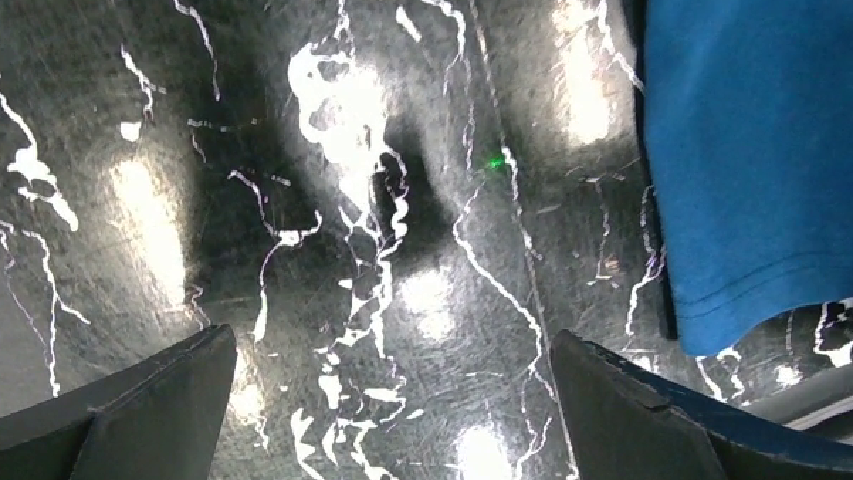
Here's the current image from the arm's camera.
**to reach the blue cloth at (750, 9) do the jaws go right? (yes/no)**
yes

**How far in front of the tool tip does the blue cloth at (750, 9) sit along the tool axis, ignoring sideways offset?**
It's 10.7 cm.

